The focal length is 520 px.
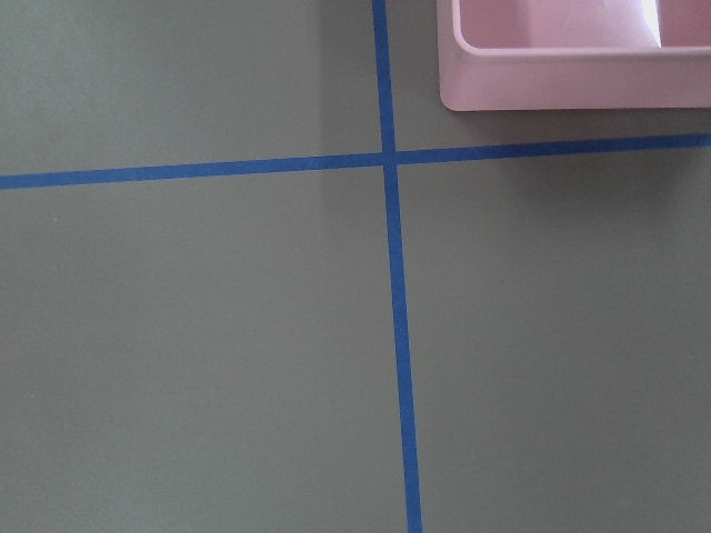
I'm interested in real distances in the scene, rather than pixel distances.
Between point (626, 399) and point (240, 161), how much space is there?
0.320m

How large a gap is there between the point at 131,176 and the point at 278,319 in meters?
0.148

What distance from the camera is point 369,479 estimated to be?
0.355m

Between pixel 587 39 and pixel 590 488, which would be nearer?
pixel 590 488

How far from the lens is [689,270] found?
0.368m

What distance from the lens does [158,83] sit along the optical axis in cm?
37.7

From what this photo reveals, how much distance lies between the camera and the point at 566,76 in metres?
0.306

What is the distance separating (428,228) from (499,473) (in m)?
0.177

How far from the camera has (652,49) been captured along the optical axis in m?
0.277

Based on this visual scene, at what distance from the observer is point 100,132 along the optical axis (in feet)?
1.227

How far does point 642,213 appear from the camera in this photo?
371mm

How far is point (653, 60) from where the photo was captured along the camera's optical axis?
0.939 feet

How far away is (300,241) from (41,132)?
0.205 m

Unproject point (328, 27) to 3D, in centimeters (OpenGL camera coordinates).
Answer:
(-2.0, 17.9, -38.1)

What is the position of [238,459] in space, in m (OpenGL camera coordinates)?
(-0.081, -0.131, -0.356)

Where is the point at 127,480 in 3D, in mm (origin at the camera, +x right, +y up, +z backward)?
(-157, -145, -354)

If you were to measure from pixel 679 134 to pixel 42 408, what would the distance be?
0.494 m

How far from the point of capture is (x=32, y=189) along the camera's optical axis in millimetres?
370

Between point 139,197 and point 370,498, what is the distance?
0.266 meters
